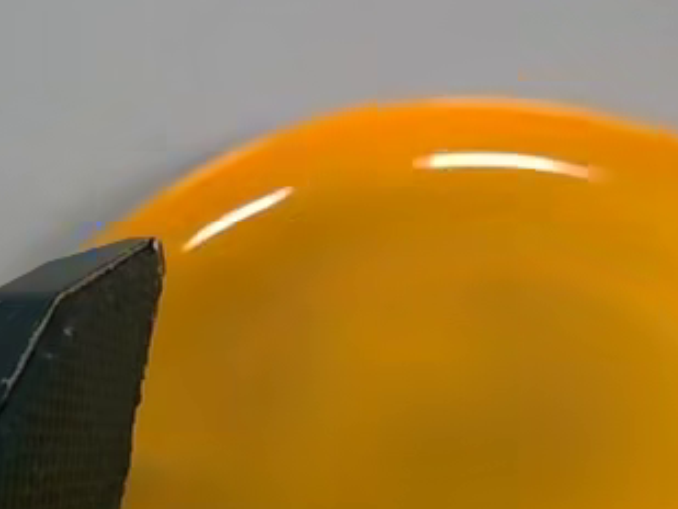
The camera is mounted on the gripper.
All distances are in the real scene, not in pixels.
The segment joining pixel column 128, row 422 and pixel column 218, row 66 has a length of 7 inches.
In the comparison between pixel column 145, row 64 and pixel column 128, row 422, the closer to the camera is pixel column 128, row 422.
Relative to the camera, pixel column 262, row 185 sits at a depth of 8 inches.
Between pixel column 608, row 244 and pixel column 262, row 185, the distance is 3 inches.
The estimated depth of pixel column 521, row 156 from the camera is 9 inches.
The range from the camera to pixel column 608, row 244 is 8 inches.
Pixel column 218, row 66 appears at a camera distance of 10 inches.
